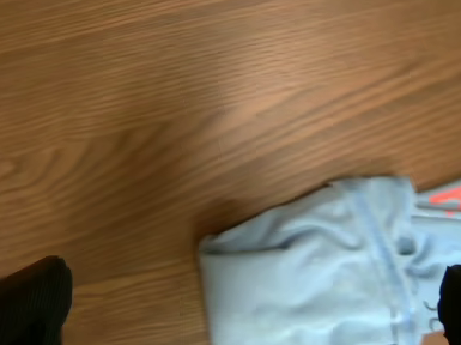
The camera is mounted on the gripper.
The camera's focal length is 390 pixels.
how much to nudge the hand left or right for the gray garment seen at column 323, row 272
a) right by 0.055 m
b) left by 0.055 m
-> a
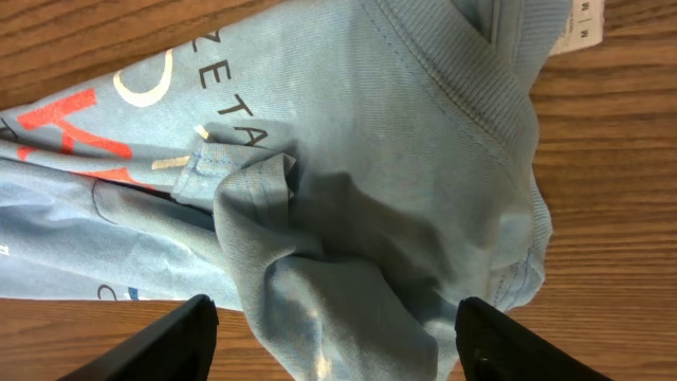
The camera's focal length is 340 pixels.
how much to nudge the hand left or right for the cloth seen at column 282, row 173
-> left by 0.020 m
